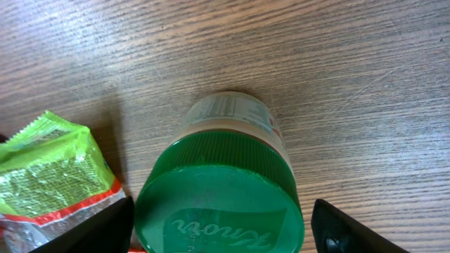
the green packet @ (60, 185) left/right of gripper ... left
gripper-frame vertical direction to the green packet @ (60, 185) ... down
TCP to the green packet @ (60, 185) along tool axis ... 53 mm
